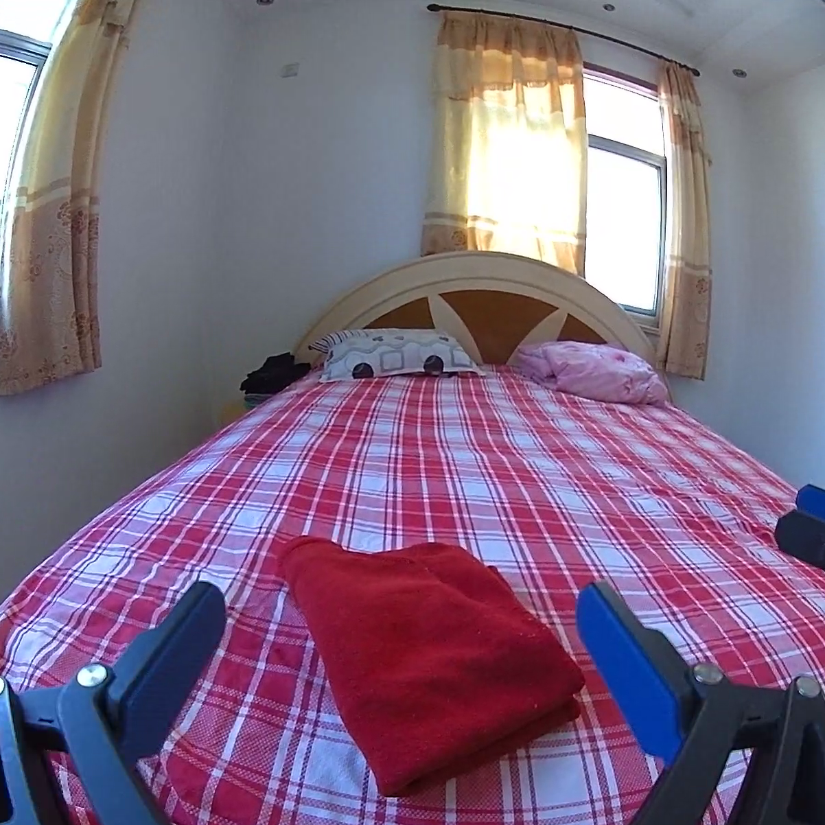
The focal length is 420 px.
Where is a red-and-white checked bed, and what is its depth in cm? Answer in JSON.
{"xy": [548, 478], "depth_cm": 74.8}
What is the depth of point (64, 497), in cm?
107.5
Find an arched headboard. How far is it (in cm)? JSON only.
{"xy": [480, 299], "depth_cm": 183.3}
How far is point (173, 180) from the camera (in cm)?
136.7
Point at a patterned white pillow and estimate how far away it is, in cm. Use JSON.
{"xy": [397, 354], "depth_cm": 150.9}
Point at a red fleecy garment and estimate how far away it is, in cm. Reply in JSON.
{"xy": [432, 656], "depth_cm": 29.7}
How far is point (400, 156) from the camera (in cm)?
166.3
